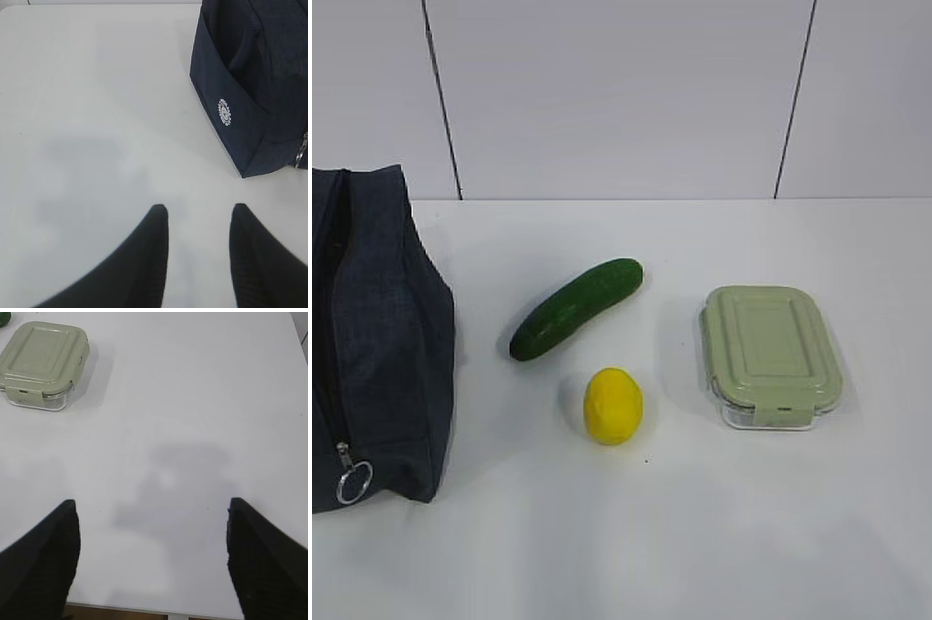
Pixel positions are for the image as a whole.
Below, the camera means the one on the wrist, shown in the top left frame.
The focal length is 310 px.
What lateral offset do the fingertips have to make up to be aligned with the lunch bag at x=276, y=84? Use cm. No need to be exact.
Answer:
7 to the right
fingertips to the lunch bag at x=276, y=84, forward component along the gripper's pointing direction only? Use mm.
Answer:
163
